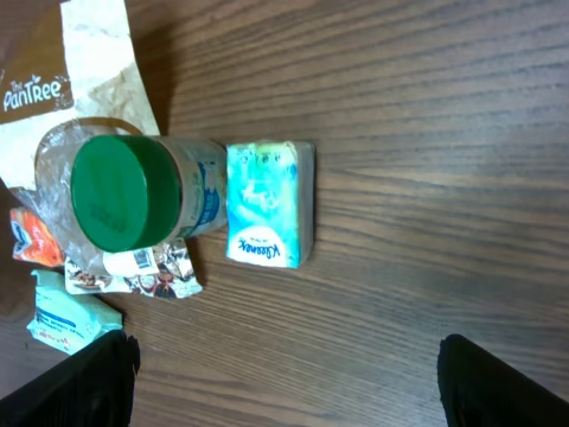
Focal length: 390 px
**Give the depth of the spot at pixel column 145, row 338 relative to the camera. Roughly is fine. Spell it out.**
Three hundred forty-two millimetres.

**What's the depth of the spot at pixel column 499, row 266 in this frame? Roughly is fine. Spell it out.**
One hundred ninety-five millimetres.

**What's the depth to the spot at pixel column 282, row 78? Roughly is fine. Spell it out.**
Two hundred forty-five millimetres.

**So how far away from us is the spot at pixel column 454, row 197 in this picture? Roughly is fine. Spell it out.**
Two hundred two millimetres.

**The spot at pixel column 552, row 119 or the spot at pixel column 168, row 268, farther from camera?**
The spot at pixel column 168, row 268.

